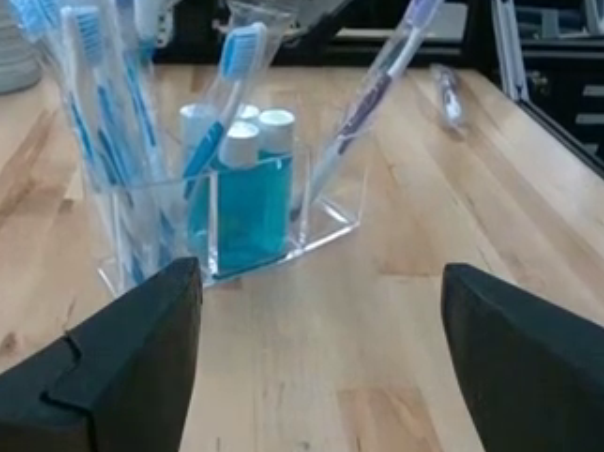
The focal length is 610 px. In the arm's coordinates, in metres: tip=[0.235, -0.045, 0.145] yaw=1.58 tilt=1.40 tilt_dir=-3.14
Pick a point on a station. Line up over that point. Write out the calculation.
Station: pixel (207, 158)
Going straight down, the gripper lands: below the picture
Offset right in the picture ≈ -0.042 m
Offset up in the picture ≈ 0.220 m
Picture right, in the arm's axes = (cos(yaw), sin(yaw)) = (cos(1.58), sin(1.58)) = (-0.009, 1.000)
Picture up, in the arm's axes = (-sin(yaw), cos(yaw)) = (-1.000, -0.009)
Move = offset right · picture right + offset up · picture up = -0.042 · (-0.009, 1.000) + 0.220 · (-1.000, -0.009) = (-0.220, -0.044) m
Target = tip + move = (0.235, -0.045) + (-0.220, -0.044) = (0.015, -0.089) m
Distance to move = √((-0.220)² + (-0.044)²) = 0.224 m
Lined up before moving (within 0.02 m)? 0.224 ≥ 0.02, so no
